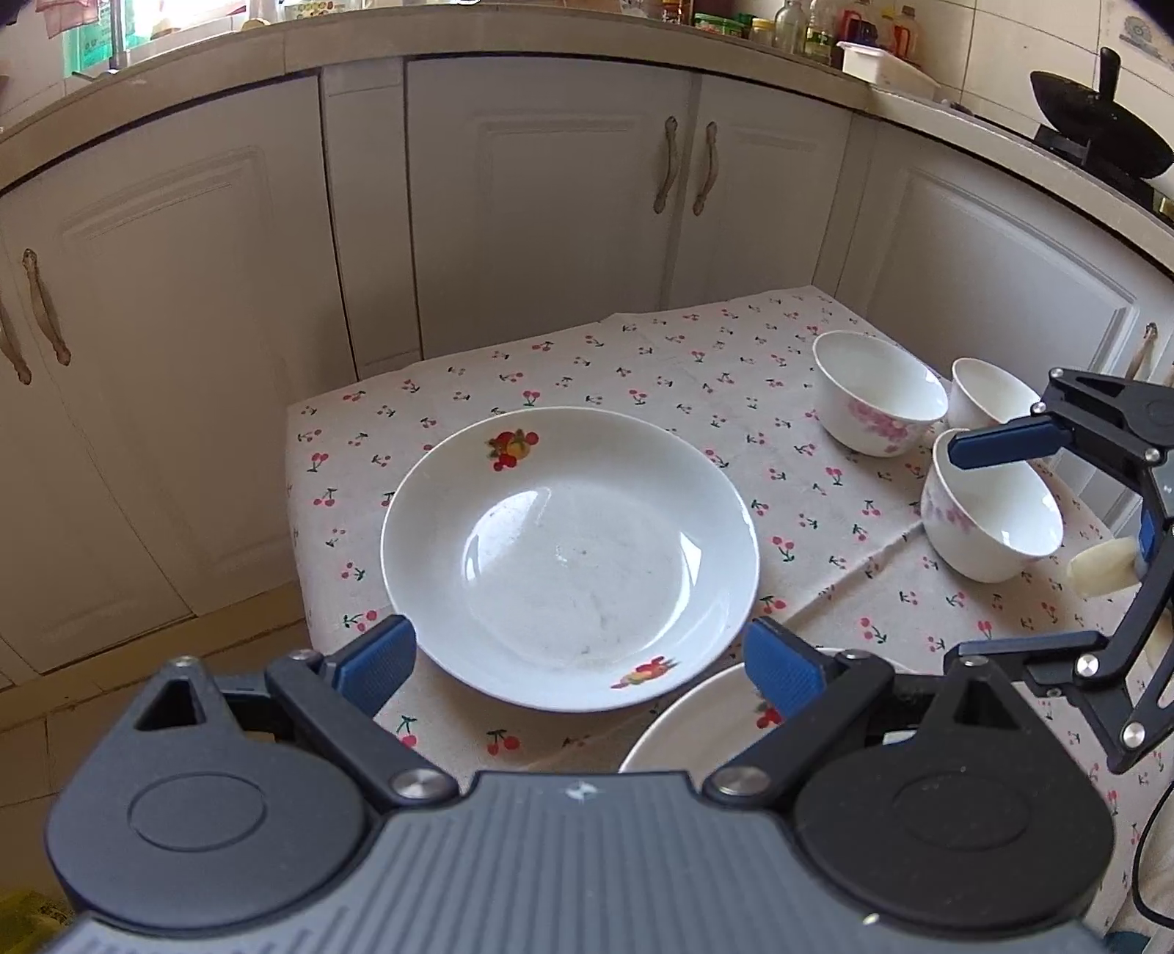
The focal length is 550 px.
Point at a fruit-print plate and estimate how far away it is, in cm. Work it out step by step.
Position in the image: (572, 561)
Edge pixels: (381, 559), (759, 559)
Apparent size = 759 - 381 = 378 px
Physical size ≈ 17.6 cm
Distance from the camera = focal length · physical size / apparent size = 550 · 17.6 / 378 = 25.6 cm
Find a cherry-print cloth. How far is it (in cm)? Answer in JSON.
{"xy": [853, 571], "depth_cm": 27.7}
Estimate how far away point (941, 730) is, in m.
0.06
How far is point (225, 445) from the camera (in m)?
0.57
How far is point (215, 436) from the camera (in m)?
0.55
